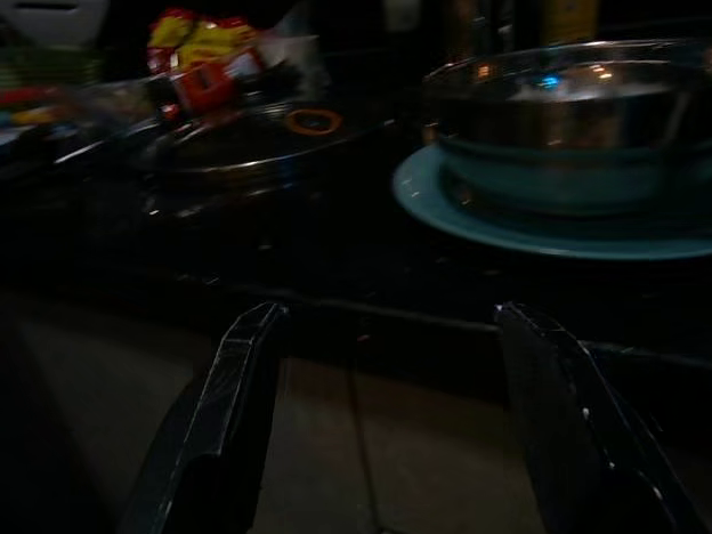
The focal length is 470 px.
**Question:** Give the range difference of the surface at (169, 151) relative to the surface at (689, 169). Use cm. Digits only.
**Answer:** 24.9

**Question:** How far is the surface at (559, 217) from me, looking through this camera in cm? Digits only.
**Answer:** 24.2

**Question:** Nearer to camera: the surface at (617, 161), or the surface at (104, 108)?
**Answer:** surface at (617, 161)

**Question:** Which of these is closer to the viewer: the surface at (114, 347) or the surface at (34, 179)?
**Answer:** surface at (114, 347)

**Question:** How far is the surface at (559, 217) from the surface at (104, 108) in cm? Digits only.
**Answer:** 46.9

